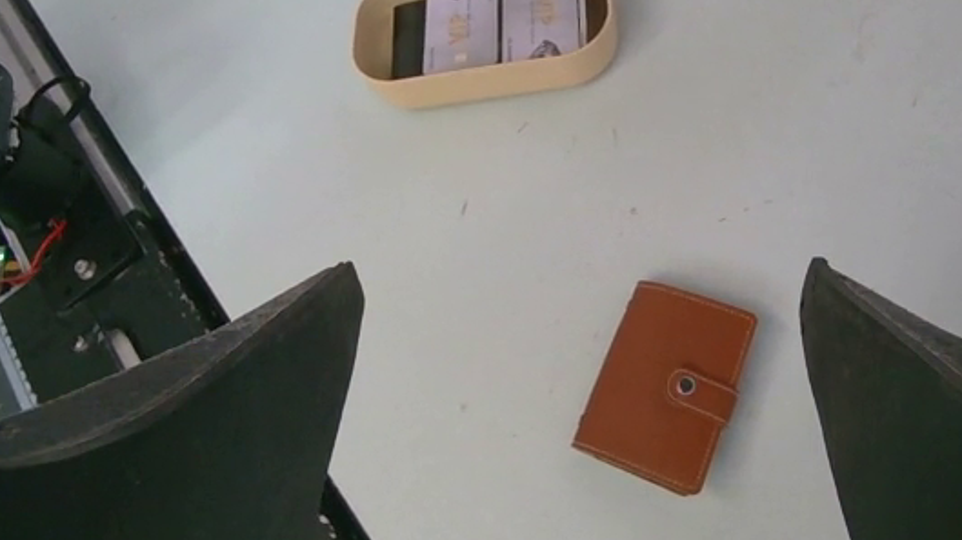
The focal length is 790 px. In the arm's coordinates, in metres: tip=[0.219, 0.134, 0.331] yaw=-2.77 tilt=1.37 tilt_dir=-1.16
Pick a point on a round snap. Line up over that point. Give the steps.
Round snap: pixel (684, 386)
Where the gripper would land: (682, 481)
Gap right in the picture: about 0.004 m
Gap up in the picture: about 0.050 m
Picture right, in the arm's axes = (cos(yaw), sin(yaw)) = (cos(-2.77), sin(-2.77)) = (-0.932, -0.363)
Picture up, in the arm's axes = (-sin(yaw), cos(yaw)) = (0.363, -0.932)
Move = gap right * picture right + gap up * picture up = 0.004 * (-0.932, -0.363) + 0.050 * (0.363, -0.932) = (0.014, -0.048) m
Goal = tip + move = (0.219, 0.134) + (0.014, -0.048) = (0.233, 0.086) m
Distance to move = sqrt(0.014^2 + (-0.048)^2) = 0.050 m
Lined up already (within 0.02 m)? 0.050 >= 0.02, so no
